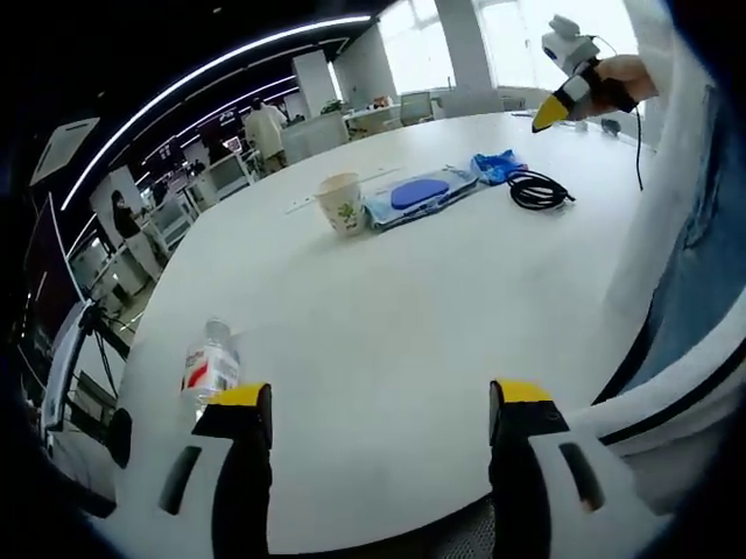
**Question:** In the camera's image, would moving the blue packet at [498, 165] straight to the right head it toward the paper cup?
**Answer:** no

**Question:** Would the paper cup have to move rightward in the image to sit directly above or below the blue packet at [498, 165]?
**Answer:** yes

